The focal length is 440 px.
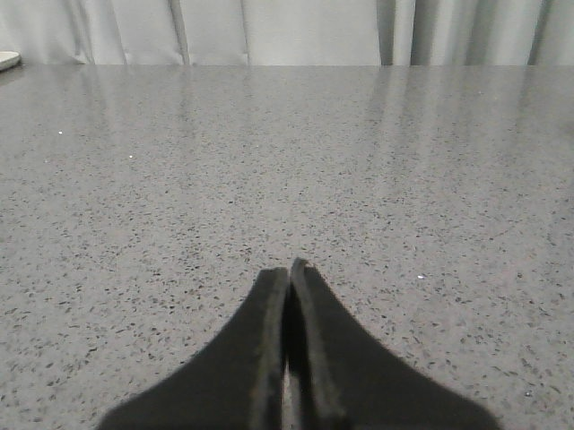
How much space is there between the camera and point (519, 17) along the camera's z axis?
0.621 meters

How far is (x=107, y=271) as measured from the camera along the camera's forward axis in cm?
23.0

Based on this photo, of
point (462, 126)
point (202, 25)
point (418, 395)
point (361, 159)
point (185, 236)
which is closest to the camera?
point (418, 395)

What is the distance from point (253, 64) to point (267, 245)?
0.465 metres

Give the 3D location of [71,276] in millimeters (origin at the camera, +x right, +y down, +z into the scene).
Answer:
(-111, 42, 227)

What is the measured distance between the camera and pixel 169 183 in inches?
12.58

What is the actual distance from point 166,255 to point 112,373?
0.077 m

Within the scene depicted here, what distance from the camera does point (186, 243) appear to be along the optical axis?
0.252 metres

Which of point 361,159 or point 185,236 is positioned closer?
point 185,236

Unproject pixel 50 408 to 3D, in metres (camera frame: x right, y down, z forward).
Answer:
(-0.086, 0.078, 0.161)

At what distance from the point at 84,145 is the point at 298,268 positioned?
326 mm

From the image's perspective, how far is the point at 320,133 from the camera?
0.407 meters

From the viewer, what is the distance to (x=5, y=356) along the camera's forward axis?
182mm

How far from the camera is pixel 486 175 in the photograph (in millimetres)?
328

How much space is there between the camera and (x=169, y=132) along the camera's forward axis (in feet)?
1.351

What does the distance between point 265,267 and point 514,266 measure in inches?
5.16

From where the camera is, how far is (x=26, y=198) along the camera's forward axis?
300mm

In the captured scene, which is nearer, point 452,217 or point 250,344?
point 250,344

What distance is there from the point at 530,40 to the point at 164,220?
613 millimetres

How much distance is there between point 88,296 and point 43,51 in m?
0.574

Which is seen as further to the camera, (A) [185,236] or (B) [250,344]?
(A) [185,236]

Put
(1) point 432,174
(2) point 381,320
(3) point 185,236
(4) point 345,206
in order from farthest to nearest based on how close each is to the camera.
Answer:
(1) point 432,174 → (4) point 345,206 → (3) point 185,236 → (2) point 381,320

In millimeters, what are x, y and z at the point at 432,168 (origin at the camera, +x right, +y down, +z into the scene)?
(111, -20, 338)
